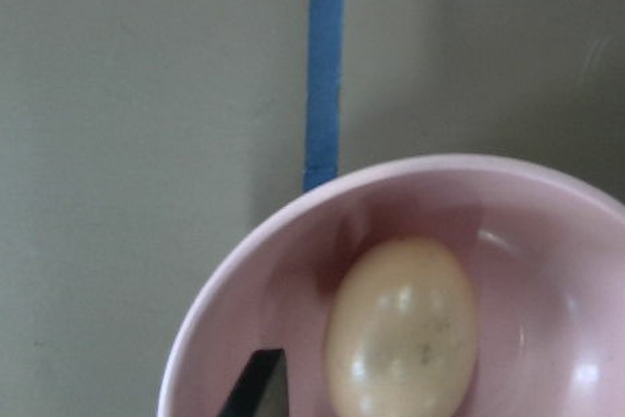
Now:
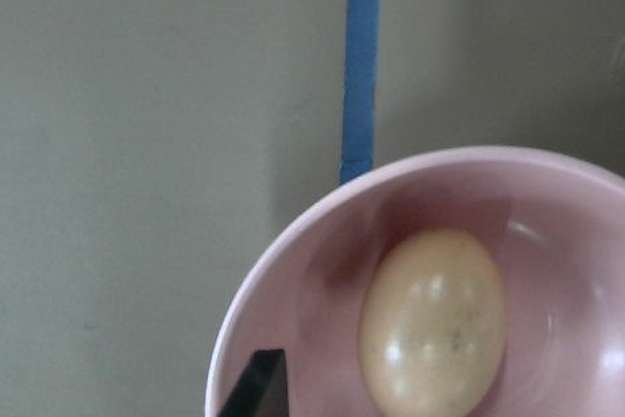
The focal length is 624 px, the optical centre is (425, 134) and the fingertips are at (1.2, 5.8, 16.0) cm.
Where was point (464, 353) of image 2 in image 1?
[434, 367]
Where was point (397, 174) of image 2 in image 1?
[364, 182]
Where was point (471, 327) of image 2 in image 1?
[441, 339]
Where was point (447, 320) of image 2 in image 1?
[416, 333]
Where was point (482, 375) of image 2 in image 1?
[453, 389]
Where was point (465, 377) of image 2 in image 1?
[435, 391]
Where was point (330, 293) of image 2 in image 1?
[294, 303]
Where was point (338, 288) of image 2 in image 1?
[303, 297]
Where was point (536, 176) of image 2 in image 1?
[510, 185]
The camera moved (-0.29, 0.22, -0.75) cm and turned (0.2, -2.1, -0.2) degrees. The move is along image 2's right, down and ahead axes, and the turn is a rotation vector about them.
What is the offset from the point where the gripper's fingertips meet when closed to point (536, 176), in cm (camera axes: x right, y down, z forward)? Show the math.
Same point in image 1: (510, 185)
Lens distortion: small
With the camera's turn undone = (510, 185) rotated by (-0.2, 2.1, 0.2) degrees = (533, 188)
Parallax in y = 188 - 176 = 12 px
Pixels from centre = 188 - 134 = 54 px
Depth = (focal length × move down - pixels from centre × move ahead) / parallax = (624 × 0.22 - 54 × (-0.75)) / 12 = (137.28 - (-40.5)) / 12 = 177.78 / 12 = 14.8 cm
Right of the camera = (x - centre x) × depth / focal length = (536 - 425) × 14.8 / 624 = 2.6 cm
Down from the camera = (y - centre y) × depth / focal length = (176 - 134) × 14.8 / 624 = 1.0 cm
From the fingertips = (right, down, depth) - fingertips = (2.6, 1.0, 14.8) - (1.2, 5.8, 16.0) = (1.4, -4.8, -1.2) cm
Would the fingertips close on that exact spot? no
